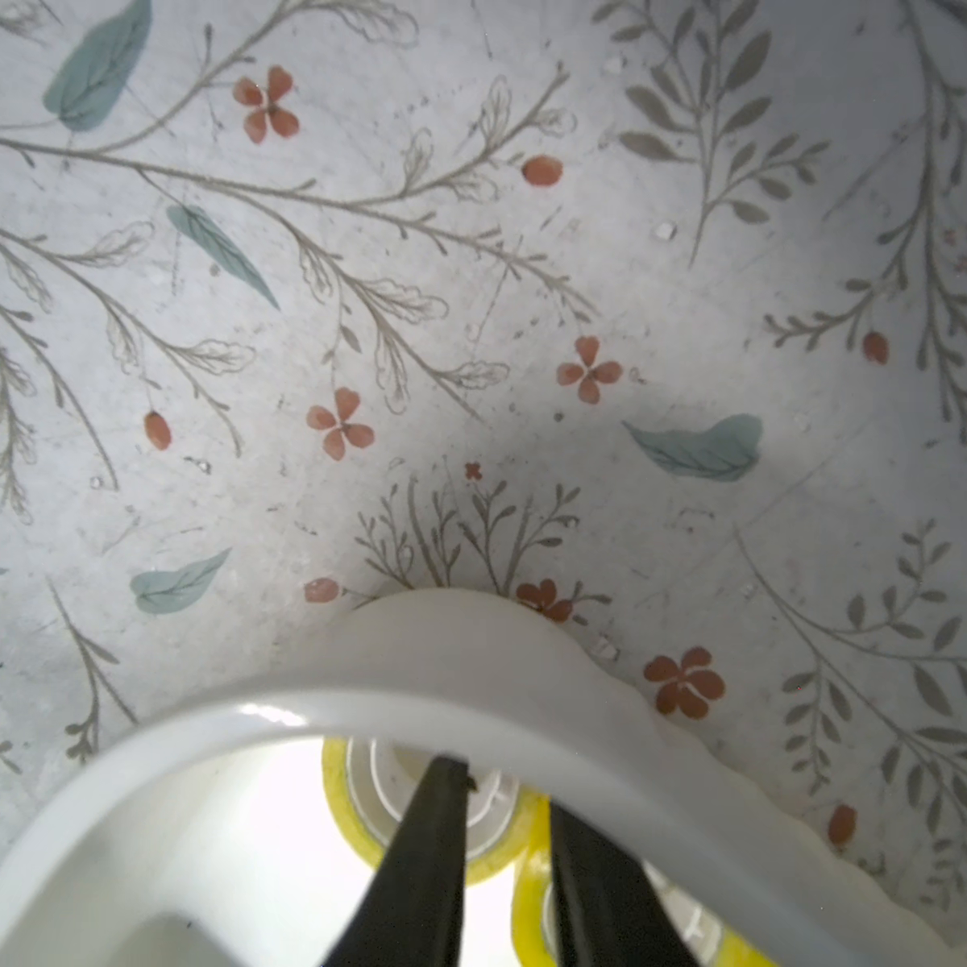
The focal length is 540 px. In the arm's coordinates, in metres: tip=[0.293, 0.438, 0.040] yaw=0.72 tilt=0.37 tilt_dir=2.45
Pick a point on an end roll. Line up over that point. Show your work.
End roll: at (350, 805)
Going straight down, the gripper lands at: (527, 693)
Offset right in the image ≈ -0.040 m
Offset up in the image ≈ -0.022 m
Image right, in the arm's axes = (cos(yaw), sin(yaw)) = (cos(0.72), sin(0.72)) = (0.752, 0.659)
Image up, in the arm's axes = (-sin(yaw), cos(yaw)) = (-0.659, 0.752)
Move = offset right × image right + offset up × image up = -0.040 × (0.752, 0.659) + (-0.022) × (-0.659, 0.752) = (-0.016, -0.043) m
Target = tip + move = (0.293, 0.438) + (-0.016, -0.043) = (0.277, 0.395) m
Distance to move = √((-0.016)² + (-0.043)²) = 0.046 m
Lined up before the move (within 0.02 m)? 0.046 ≥ 0.02, so no
